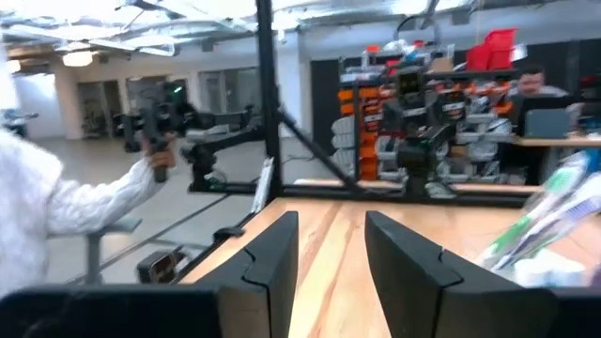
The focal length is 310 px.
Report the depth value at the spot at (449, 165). I'd say 217.8 cm.
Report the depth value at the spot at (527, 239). I'd say 32.5 cm.
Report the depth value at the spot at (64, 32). I'd say 440.8 cm.
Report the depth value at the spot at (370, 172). I'd say 282.9 cm.
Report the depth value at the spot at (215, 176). I'd say 93.5 cm.
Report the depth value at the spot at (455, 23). I'd say 440.8 cm.
